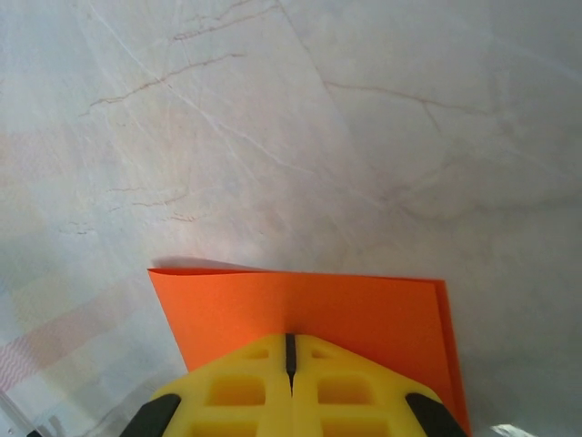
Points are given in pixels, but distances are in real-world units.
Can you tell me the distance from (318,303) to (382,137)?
4.0 cm

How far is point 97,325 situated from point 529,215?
192 mm

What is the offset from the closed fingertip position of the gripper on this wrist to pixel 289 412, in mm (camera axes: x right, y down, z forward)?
(-1, -4, -35)

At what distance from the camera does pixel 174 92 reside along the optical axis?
8.6cm

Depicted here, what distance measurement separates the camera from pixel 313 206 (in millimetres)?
74

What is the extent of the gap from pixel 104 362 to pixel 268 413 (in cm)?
17.7

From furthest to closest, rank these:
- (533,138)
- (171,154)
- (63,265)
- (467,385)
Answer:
(63,265) > (171,154) > (467,385) > (533,138)

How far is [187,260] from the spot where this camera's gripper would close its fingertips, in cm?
4.2

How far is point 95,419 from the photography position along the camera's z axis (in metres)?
0.257

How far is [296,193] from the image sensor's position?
0.248ft

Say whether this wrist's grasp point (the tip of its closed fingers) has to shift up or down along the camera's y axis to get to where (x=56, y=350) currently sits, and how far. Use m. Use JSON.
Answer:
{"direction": "down", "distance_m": 0.056}

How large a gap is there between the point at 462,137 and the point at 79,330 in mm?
220

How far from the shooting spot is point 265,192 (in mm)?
80

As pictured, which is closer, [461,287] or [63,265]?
[461,287]

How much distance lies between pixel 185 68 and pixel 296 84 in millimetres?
30

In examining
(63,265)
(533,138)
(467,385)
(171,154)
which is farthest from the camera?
(63,265)

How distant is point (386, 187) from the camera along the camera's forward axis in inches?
2.49

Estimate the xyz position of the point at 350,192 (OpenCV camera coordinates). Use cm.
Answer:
(1.2, -0.5, 6.8)

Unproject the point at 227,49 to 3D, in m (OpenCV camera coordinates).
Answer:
(-0.012, -0.034, 0.072)

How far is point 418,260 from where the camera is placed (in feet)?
0.213

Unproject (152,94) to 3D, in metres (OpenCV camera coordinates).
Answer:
(-0.034, -0.032, 0.091)

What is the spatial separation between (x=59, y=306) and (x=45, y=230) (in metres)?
0.058

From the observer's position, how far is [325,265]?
0.256ft

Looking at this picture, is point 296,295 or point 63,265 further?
point 63,265

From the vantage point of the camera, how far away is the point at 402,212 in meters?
0.063

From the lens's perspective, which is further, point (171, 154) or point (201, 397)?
point (171, 154)

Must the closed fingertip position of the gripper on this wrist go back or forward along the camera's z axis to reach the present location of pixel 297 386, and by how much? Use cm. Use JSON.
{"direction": "back", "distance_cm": 2.7}
